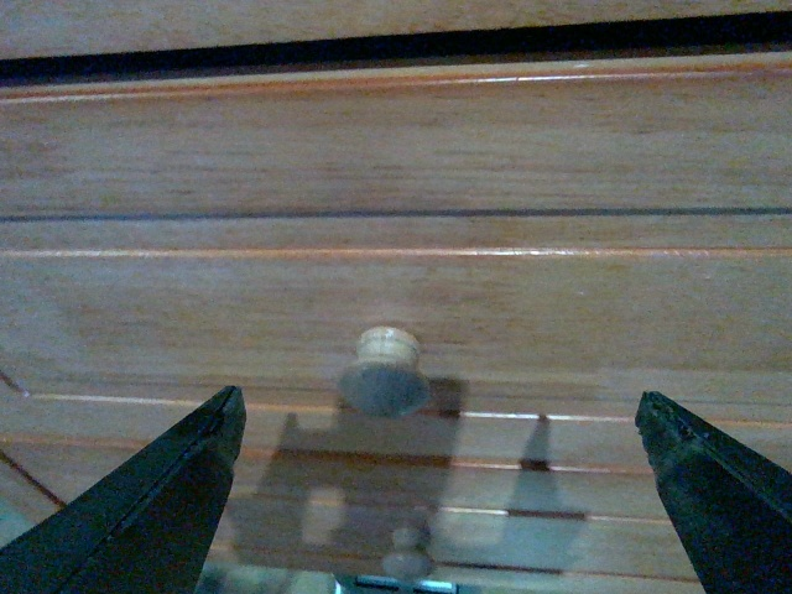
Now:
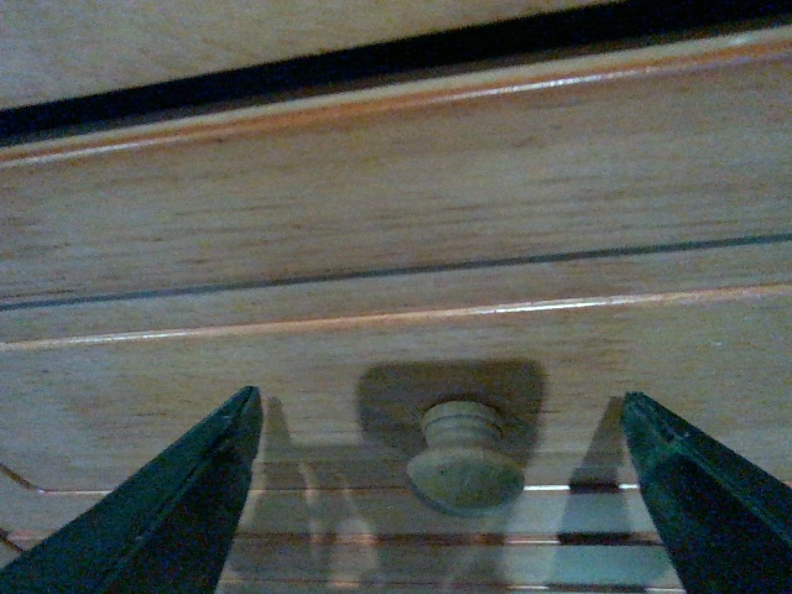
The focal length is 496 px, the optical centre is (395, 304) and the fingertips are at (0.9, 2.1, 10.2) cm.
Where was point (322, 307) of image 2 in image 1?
[280, 239]
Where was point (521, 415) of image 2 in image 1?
[435, 343]
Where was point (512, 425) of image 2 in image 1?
[428, 351]
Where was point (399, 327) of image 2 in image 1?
[339, 260]
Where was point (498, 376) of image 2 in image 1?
[416, 308]
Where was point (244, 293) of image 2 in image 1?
[219, 223]
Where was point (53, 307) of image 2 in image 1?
[60, 222]
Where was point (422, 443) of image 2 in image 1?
[354, 357]
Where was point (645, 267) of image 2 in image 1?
[524, 227]
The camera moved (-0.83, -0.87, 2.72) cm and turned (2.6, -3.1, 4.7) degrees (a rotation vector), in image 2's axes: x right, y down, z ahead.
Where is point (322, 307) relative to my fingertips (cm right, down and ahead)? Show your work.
Same point in image 1: (280, 239)
Lens distortion: small
With the camera's turn undone = (280, 239) rotated by (-2.6, 3.1, -4.7) degrees = (304, 271)
Shift in y = 271 - 307 = -36 px
Pixels from centre = 271 - 304 = -33 px
Depth = (focal length · move down - pixels from centre · move ahead) / shift = (496 · (-0.87) - (-33) · 2.72) / (-36) = (-431.52 - (-89.76)) / (-36) = -341.76 / (-36) = 9.5 cm
Right of the camera = (x - centre x) · depth / focal length = (322 - 395) · 9.5 / 496 = -1.4 cm
Down from the camera = (y - centre y) · depth / focal length = (307 - 304) · 9.5 / 496 = 0.1 cm
Offset = (right, down, depth) - fingertips = (-1.4, 0.1, 9.5) - (0.9, 2.1, 10.2) = (-2.3, -2.0, -0.7) cm
Is that point where the fingertips would close? no
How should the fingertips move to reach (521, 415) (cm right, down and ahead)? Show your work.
Same point in image 1: (435, 343)
Lens distortion: small
With the camera's turn undone = (435, 343) rotated by (-2.6, 3.1, -4.7) degrees = (466, 361)
Shift in x = 466 - 521 = -55 px
Pixels from centre = 466 - 395 = 71 px
Depth = (focal length · move right - pixels from centre · move ahead) / shift = (496 · (-0.83) - 71 · 2.72) / (-55) = (-411.68 - 193.12) / (-55) = -604.8 / (-55) = 11.0 cm
Right of the camera = (x - centre x) · depth / focal length = (521 - 395) · 11.0 / 496 = 2.8 cm
Down from the camera = (y - centre y) · depth / focal length = (415 - 304) · 11.0 / 496 = 2.5 cm
Offset = (right, down, depth) - fingertips = (2.8, 2.5, 11.0) - (0.9, 2.1, 10.2) = (1.9, 0.4, 0.8) cm
Is that point where the fingertips would close? maybe
